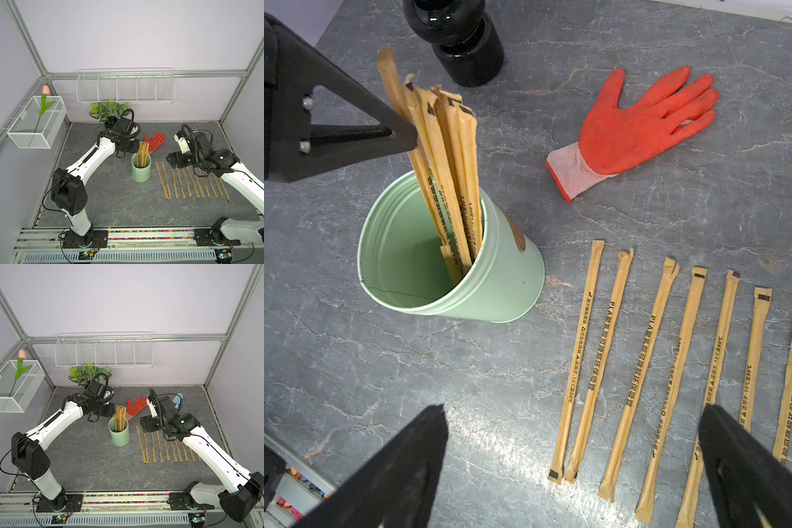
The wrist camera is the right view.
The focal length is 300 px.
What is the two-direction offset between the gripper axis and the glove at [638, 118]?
right: 0.083 m; up: 0.066 m

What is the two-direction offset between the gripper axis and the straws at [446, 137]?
left: 0.073 m; up: 0.068 m

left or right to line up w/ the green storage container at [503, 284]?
left

